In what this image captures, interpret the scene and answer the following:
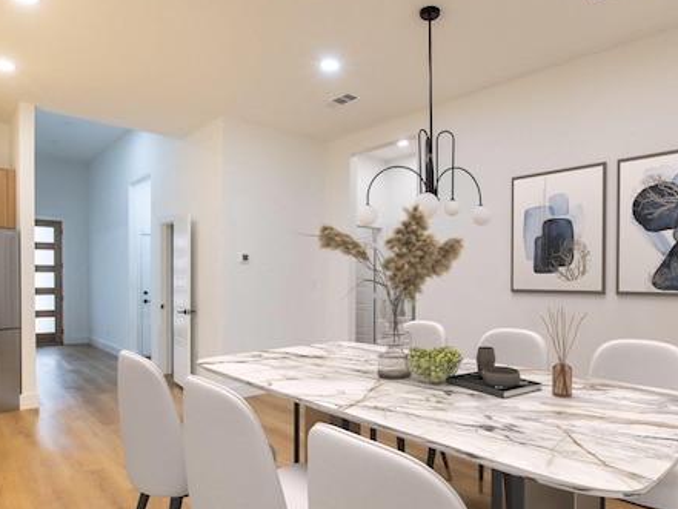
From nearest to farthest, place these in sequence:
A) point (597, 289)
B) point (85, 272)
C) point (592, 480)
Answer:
1. point (592, 480)
2. point (597, 289)
3. point (85, 272)

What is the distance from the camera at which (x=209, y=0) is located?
2.80 m

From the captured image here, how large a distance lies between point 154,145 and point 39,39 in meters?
3.02

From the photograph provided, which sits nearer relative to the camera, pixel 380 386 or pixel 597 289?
pixel 380 386

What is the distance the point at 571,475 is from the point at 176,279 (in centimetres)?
503

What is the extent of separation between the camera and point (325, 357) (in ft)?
7.84

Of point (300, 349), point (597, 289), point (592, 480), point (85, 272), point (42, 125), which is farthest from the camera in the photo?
point (85, 272)

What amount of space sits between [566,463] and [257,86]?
12.3ft

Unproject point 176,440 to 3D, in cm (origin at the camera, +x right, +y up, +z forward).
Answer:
(-54, -63, 158)

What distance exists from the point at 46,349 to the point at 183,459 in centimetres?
770

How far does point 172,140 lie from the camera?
5813 mm

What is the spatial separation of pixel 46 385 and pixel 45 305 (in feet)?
12.1

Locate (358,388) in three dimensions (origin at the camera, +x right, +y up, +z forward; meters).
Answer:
(0.08, -0.50, 1.72)

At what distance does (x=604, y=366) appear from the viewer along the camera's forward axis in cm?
208

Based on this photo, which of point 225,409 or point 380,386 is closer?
point 225,409

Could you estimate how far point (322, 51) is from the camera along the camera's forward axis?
11.1ft

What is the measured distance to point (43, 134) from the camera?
7.08m

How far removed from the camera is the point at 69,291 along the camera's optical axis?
28.2 ft

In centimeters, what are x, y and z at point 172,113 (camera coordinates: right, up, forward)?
(-157, 134, 469)

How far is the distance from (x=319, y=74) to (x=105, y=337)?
6.22 meters

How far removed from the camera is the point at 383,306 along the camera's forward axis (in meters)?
6.63

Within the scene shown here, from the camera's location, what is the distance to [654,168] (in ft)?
9.74

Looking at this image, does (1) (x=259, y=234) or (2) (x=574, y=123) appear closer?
(2) (x=574, y=123)
